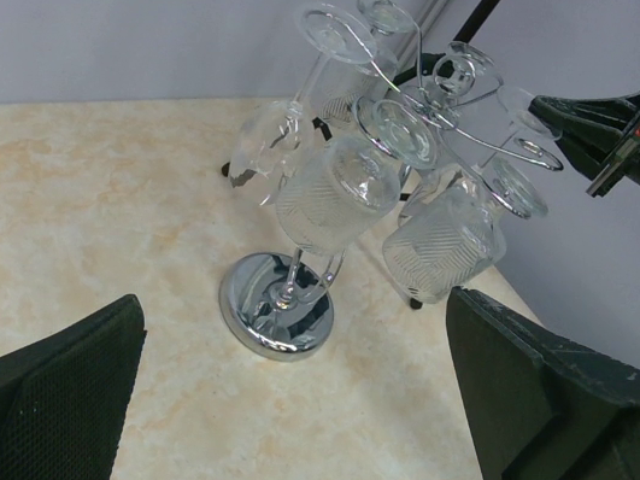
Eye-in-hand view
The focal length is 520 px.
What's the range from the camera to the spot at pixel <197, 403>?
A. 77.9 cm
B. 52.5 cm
B
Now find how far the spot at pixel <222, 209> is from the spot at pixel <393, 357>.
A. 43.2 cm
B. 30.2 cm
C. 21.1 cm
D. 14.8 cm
B
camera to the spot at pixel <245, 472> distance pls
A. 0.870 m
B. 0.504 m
B
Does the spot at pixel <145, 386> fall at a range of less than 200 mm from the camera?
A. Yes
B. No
B
